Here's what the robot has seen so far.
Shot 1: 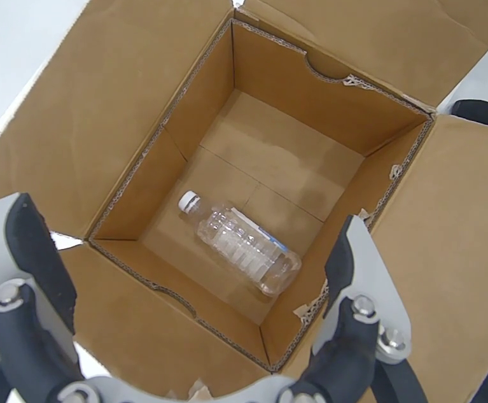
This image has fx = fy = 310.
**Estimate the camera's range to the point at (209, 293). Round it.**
43 cm

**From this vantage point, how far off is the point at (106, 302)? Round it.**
23 cm

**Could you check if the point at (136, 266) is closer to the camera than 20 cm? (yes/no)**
no

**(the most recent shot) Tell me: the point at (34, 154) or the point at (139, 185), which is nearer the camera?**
the point at (34, 154)

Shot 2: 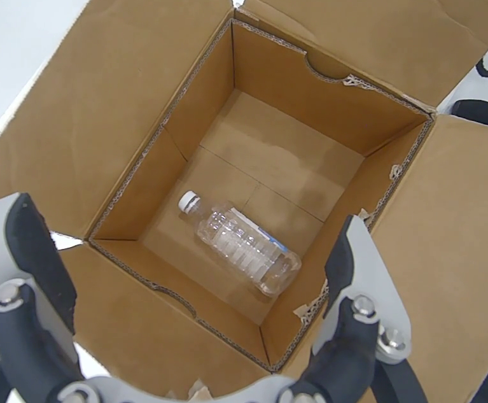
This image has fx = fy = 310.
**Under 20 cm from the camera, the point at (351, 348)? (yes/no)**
yes

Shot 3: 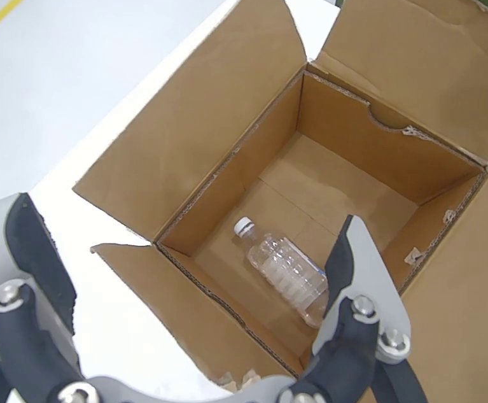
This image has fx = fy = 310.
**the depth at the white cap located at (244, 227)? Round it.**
47 cm

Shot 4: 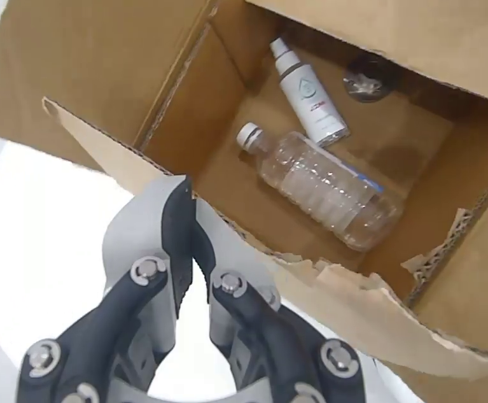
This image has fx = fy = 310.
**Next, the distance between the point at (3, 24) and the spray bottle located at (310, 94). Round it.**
28 cm

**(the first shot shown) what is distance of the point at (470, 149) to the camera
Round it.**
30 cm

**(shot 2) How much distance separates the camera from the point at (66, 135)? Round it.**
24 cm

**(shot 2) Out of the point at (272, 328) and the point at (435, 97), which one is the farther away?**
the point at (272, 328)

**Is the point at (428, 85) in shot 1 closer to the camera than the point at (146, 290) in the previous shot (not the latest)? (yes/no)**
no

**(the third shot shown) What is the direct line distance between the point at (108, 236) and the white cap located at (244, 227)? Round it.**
25 cm

